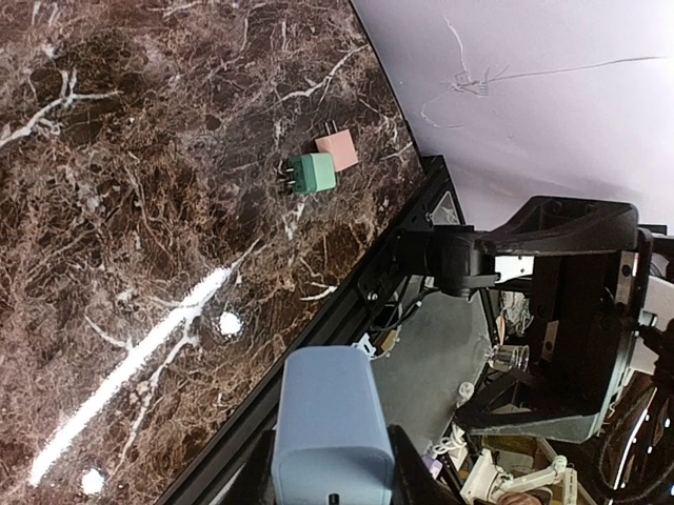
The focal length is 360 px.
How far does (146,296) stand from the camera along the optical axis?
28.2 cm

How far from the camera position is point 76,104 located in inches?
8.82

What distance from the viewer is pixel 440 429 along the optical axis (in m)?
0.69

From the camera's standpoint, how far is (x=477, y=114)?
0.52m

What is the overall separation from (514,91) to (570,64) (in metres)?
0.10

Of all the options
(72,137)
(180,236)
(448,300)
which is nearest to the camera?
(72,137)

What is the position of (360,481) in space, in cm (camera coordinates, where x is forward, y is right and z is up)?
(7.0, 0.7, -5.1)

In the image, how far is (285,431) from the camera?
7.3cm

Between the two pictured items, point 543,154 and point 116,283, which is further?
point 543,154

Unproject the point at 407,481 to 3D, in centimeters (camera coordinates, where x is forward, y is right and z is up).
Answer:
(6.7, 1.7, -4.9)

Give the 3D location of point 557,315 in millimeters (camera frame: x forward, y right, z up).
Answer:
(174, 129, -34)

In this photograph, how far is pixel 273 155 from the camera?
0.37 metres

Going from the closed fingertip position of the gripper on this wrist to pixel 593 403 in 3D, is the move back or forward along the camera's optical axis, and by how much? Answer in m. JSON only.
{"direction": "forward", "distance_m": 0.051}

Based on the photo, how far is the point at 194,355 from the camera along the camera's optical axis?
0.32 metres

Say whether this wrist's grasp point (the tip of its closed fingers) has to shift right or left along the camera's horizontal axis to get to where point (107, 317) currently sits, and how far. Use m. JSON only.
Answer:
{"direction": "left", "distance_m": 0.184}

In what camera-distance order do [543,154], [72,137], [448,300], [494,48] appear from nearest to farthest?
1. [72,137]
2. [494,48]
3. [543,154]
4. [448,300]

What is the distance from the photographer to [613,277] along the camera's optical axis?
14.6cm

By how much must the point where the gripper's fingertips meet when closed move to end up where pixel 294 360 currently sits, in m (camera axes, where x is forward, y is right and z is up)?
(0.008, -0.012, 0.024)

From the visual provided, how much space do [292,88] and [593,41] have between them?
0.40m

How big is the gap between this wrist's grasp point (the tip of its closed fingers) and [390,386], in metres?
0.48

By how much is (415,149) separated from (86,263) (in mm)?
516

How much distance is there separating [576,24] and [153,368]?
2.036ft

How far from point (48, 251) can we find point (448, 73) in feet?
1.84

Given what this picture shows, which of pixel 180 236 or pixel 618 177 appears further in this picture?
pixel 618 177

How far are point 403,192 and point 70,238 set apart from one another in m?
0.44

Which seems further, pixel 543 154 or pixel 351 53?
pixel 543 154

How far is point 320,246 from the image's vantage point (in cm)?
42.1
